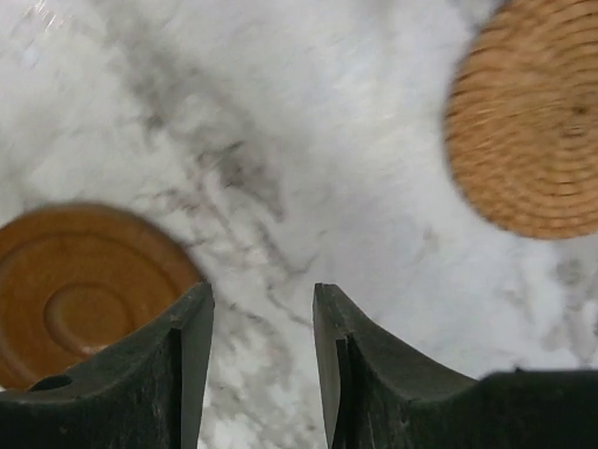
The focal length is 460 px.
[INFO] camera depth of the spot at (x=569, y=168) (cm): 19.7
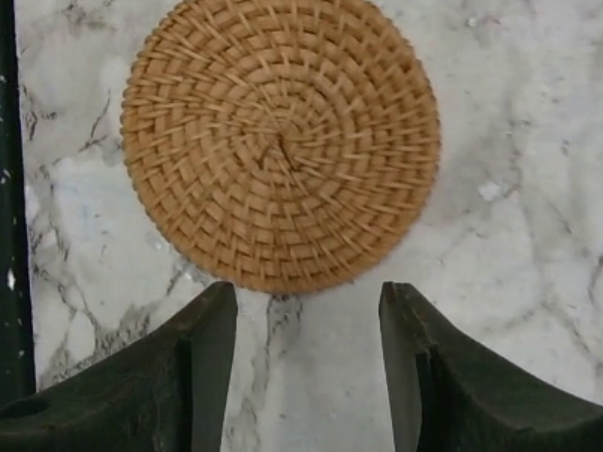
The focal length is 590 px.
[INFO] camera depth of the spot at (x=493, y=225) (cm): 18.7
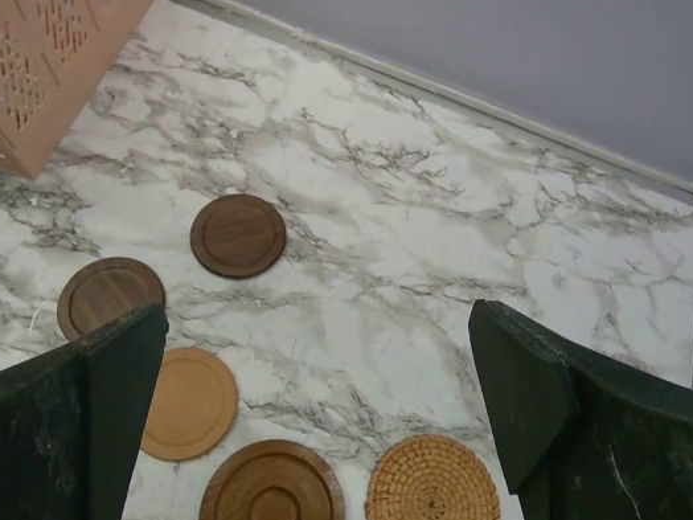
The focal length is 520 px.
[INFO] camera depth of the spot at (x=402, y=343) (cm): 47.4
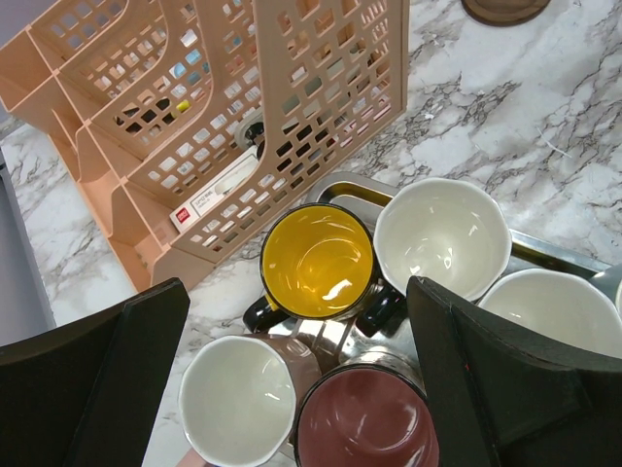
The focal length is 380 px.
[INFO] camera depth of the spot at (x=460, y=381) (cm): 9.8
